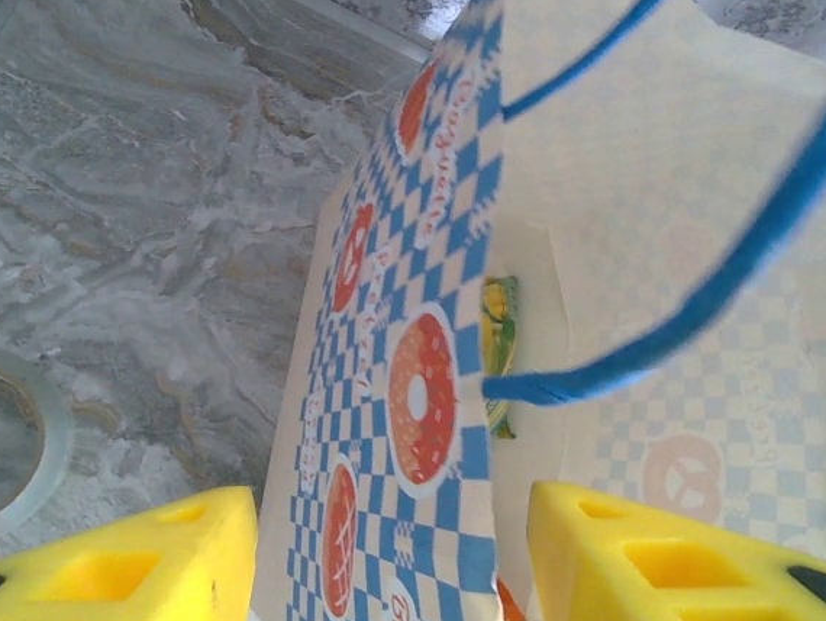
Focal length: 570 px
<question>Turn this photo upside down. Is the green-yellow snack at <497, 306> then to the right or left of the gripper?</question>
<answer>Left.</answer>
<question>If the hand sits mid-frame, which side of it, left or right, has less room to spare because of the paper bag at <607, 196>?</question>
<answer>Right.</answer>
